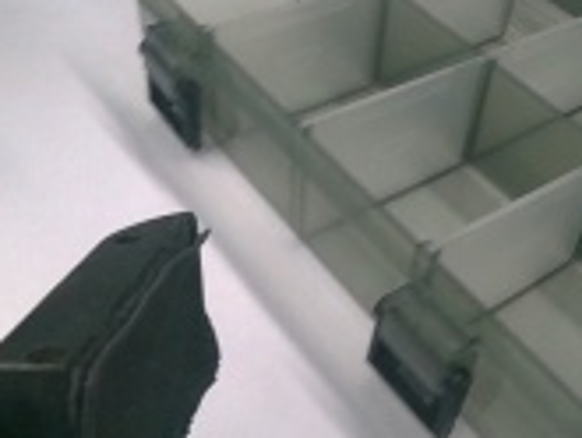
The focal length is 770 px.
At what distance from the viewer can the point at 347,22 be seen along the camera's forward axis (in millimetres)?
243

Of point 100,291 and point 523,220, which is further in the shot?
point 523,220

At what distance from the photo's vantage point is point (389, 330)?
168 mm

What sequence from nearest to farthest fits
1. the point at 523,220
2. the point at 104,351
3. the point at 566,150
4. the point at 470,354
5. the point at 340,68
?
the point at 104,351, the point at 470,354, the point at 523,220, the point at 566,150, the point at 340,68

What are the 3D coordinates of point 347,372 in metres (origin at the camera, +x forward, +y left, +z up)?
(0.190, -0.014, -0.038)

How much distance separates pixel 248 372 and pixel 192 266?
0.10 m

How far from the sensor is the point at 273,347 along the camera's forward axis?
19.6cm

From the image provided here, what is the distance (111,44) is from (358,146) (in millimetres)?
122

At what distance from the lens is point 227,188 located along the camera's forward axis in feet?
0.77

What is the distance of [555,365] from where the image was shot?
190 mm

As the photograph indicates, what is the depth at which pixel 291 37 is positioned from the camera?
0.771 feet

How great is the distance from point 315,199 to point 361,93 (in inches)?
3.17

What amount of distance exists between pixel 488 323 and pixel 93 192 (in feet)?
0.43

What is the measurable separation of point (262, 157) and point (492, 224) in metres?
0.07

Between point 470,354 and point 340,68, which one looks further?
point 340,68

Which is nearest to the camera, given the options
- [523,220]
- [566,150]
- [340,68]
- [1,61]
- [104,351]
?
[104,351]

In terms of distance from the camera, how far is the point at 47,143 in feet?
0.81

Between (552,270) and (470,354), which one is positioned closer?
(470,354)

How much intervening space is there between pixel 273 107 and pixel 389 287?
5.4 cm

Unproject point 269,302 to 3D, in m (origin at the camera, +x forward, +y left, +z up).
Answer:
(0.205, 0.005, -0.022)

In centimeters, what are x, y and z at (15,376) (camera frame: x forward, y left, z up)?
(6.7, 2.2, -1.3)

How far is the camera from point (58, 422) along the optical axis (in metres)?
0.07

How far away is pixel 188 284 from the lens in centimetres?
9.2
